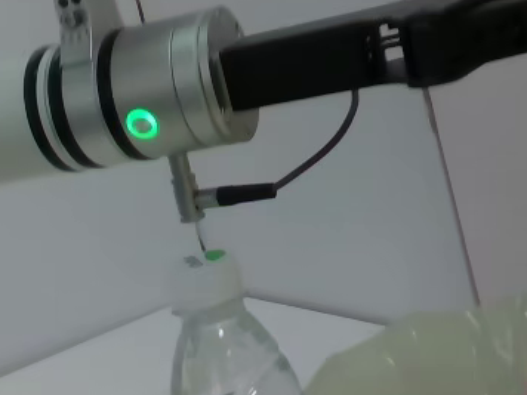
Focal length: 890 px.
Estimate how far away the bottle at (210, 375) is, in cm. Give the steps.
Physical span ≈ 5.0 cm
Opposite edges: (170, 384), (286, 359)
Span in the image = √((286 - 170)² + (384 - 359)²) = 119 px
Depth = focal length · physical span / span in the image = 890 · 5.0 / 119 = 37.4 cm
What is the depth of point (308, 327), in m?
0.817
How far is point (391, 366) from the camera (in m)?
0.572
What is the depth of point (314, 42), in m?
0.349
